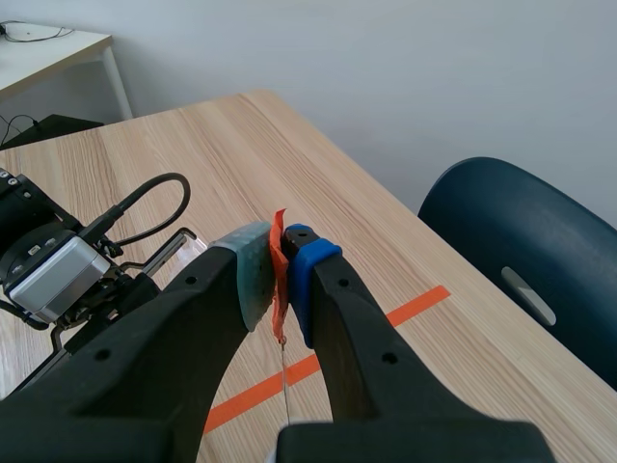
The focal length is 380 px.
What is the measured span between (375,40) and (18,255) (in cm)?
93.9

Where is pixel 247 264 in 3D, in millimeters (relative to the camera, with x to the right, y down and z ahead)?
(-19, 10, 108)

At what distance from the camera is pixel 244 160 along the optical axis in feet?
2.327

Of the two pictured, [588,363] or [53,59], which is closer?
[588,363]

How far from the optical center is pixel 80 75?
1.313m

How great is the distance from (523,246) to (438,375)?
26.6 centimetres

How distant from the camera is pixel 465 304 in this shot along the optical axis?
0.485 m

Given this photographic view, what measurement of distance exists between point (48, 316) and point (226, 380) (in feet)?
0.692

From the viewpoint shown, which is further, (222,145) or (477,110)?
(477,110)

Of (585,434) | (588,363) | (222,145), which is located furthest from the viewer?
(222,145)

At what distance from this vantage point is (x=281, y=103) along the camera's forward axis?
2.861ft

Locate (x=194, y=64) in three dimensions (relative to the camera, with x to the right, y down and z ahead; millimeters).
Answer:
(-382, -525, 1189)

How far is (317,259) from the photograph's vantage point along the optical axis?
0.102 meters

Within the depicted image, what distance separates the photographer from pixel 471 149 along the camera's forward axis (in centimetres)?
104.3

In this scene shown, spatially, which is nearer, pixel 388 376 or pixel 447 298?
pixel 388 376

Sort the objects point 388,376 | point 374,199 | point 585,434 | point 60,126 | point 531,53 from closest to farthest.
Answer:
point 388,376
point 585,434
point 374,199
point 531,53
point 60,126

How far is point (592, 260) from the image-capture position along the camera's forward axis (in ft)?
1.620

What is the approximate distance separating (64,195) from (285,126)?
0.431 m

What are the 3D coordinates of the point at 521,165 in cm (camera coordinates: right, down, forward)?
(56.0, -17.4, 101.4)

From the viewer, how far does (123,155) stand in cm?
71.5

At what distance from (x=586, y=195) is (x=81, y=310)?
3.758 ft

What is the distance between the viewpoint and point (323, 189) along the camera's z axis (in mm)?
651

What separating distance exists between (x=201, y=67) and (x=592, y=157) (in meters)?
1.133
